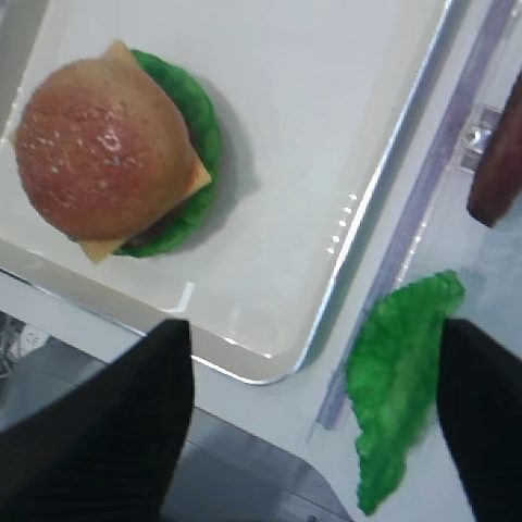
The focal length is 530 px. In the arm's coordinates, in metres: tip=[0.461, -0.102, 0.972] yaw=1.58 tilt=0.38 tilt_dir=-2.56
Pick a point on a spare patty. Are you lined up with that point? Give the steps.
Spare patty: at (519, 124)
Where the gripper would land: (381, 267)
Gap right in the image ≈ 0.059 m
Gap up in the image ≈ 0.066 m
Image right, in the arm's axes = (cos(yaw), sin(yaw)) = (cos(1.58), sin(1.58)) = (-0.009, 1.000)
Image up, in the arm's axes = (-sin(yaw), cos(yaw)) = (-1.000, -0.009)
Move = gap right · image right + gap up · image up = 0.059 · (-0.009, 1.000) + 0.066 · (-1.000, -0.009) = (-0.067, 0.058) m
New position = tip + move = (0.461, -0.102) + (-0.067, 0.058) = (0.394, -0.044) m
Length of the move = √((-0.067)² + 0.058²) = 0.089 m
Lined up (within 0.02 m)? 0.089 ≥ 0.02, so no
